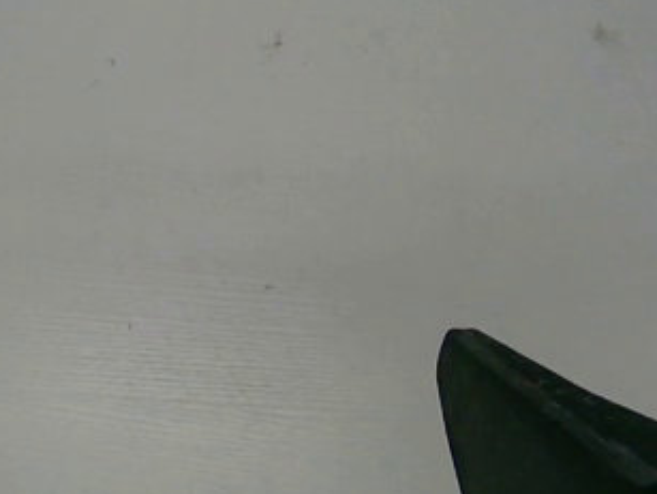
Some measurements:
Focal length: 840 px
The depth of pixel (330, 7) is 19.2 inches.
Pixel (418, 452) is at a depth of 16.6 inches.
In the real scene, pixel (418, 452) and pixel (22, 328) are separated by 8.2 inches, point to point.
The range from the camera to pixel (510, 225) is 18.2 inches.
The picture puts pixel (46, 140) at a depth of 17.4 inches.
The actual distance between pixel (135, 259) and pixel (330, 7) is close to 7.3 inches.
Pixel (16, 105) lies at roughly 17.5 inches from the camera.
